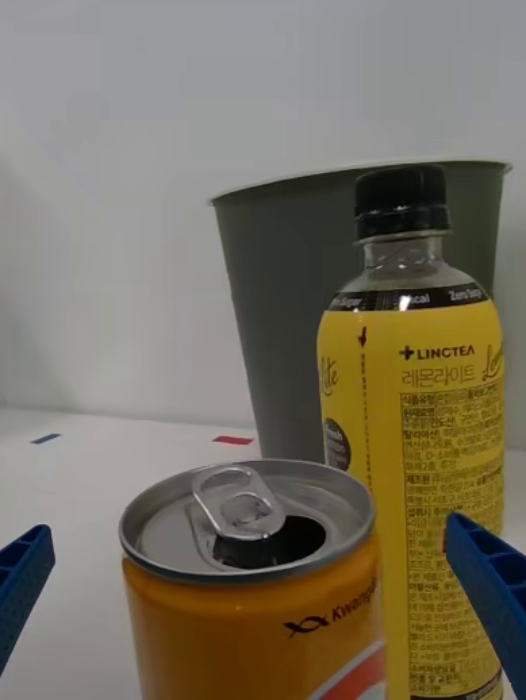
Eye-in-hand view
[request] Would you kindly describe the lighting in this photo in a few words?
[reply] Soft, even indoor lighting
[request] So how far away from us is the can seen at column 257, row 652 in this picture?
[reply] 84 mm
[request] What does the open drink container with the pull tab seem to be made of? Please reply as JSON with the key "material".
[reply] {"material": "metal"}
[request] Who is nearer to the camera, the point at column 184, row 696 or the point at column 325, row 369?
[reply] the point at column 184, row 696
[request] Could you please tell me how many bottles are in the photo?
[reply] One bottle
